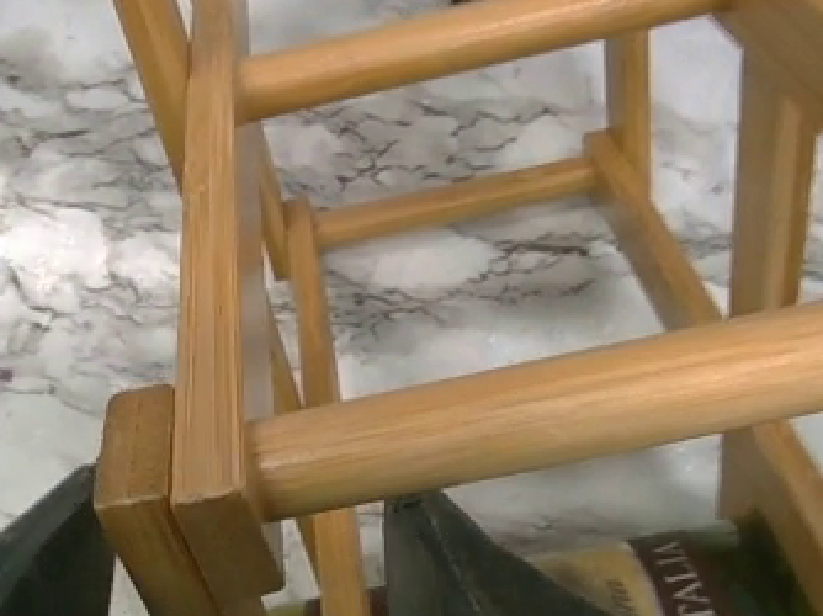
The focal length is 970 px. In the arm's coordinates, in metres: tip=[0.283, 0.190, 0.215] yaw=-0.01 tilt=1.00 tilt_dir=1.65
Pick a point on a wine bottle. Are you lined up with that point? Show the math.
Wine bottle: pixel (715, 590)
Going straight down, the gripper lands at: (250, 488)
Error right in the image ~ 0.092 m
Error up in the image ~ -0.026 m
Image right, in the arm's axes = (cos(yaw), sin(yaw)) = (cos(-0.01), sin(-0.01)) = (1.000, -0.010)
Image up, in the arm's axes = (-sin(yaw), cos(yaw)) = (0.010, 1.000)
Move = error right * image right + error up * image up = 0.092 * (1.000, -0.010) + (-0.026) * (0.010, 1.000) = (0.092, -0.027) m
Target = tip + move = (0.283, 0.190) + (0.092, -0.027) = (0.375, 0.163) m
Length of the move = sqrt(0.092**2 + (-0.027)**2) = 0.096 m
Lined up (within 0.02 m)? 0.096 >= 0.02, so no
